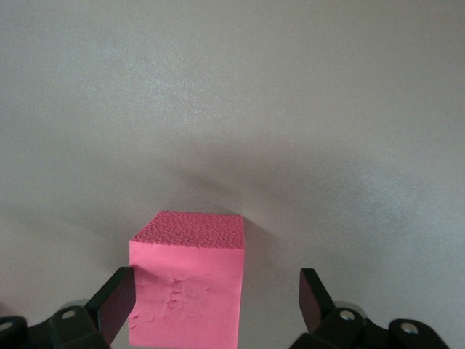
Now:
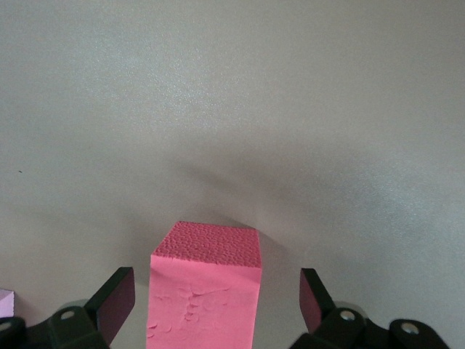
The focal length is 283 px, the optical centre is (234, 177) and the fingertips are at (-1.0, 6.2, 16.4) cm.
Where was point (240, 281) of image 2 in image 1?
[223, 264]
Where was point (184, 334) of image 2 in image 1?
[167, 323]
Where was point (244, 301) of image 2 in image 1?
[228, 285]
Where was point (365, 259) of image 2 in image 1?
[350, 249]
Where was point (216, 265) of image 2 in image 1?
[197, 248]
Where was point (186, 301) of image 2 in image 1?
[168, 288]
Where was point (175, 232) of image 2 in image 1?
[157, 220]
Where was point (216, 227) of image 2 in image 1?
[200, 215]
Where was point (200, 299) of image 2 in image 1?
[183, 285]
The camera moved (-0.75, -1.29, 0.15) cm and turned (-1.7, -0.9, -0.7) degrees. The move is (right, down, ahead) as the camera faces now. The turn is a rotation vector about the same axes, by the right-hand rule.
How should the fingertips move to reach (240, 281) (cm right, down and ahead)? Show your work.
Same point in image 1: (223, 264)
Lens distortion: small
Corrected for the turn = (223, 264) rotated by (1.7, 0.9, 0.7) degrees = (227, 255)
Parallax in y = 255 − 281 = -26 px
Pixels from centre = 255 − 177 = 78 px
Depth = (focal length × move down − pixels from centre × move ahead) / parallax = (283 × (-1.29) − 78 × 0.15) / (-26) = (-365.07 − 11.7) / (-26) = -376.77 / (-26) = 14.5 cm
Right of the camera = (x − centre x) × depth / focal length = (240 − 234) × 14.5 / 283 = 0.3 cm
Down from the camera = (y − centre y) × depth / focal length = (281 − 177) × 14.5 / 283 = 5.3 cm
Offset = (right, down, depth) − fingertips = (0.3, 5.3, 14.5) − (-1.0, 6.2, 16.4) = (1.3, -0.9, -1.9) cm
Would the fingertips close on that exact spot? maybe
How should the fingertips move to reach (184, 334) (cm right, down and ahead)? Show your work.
Same point in image 1: (167, 323)
Lens distortion: small
Corrected for the turn = (167, 323) rotated by (1.7, 0.9, 0.7) degrees = (171, 311)
Parallax in y = 311 − 334 = -23 px
Pixels from centre = 311 − 177 = 134 px
Depth = (focal length × move down − pixels from centre × move ahead) / parallax = (283 × (-1.29) − 134 × 0.15) / (-23) = (-365.07 − 20.1) / (-23) = -385.17 / (-23) = 16.7 cm
Right of the camera = (x − centre x) × depth / focal length = (184 − 234) × 16.7 / 283 = -3.0 cm
Down from the camera = (y − centre y) × depth / focal length = (334 − 177) × 16.7 / 283 = 9.3 cm
Offset = (right, down, depth) − fingertips = (-3.0, 9.3, 16.7) − (-1.0, 6.2, 16.4) = (-2.0, 3.1, 0.3) cm
Would the fingertips close on that exact spot? no
